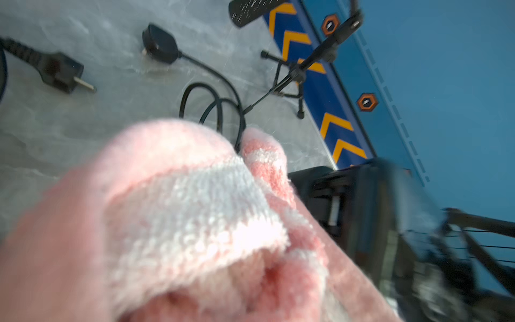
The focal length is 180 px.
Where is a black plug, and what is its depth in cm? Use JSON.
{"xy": [59, 69], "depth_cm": 19.5}
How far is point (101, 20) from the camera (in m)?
0.259
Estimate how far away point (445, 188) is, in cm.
40.9
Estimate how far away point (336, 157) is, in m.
0.566
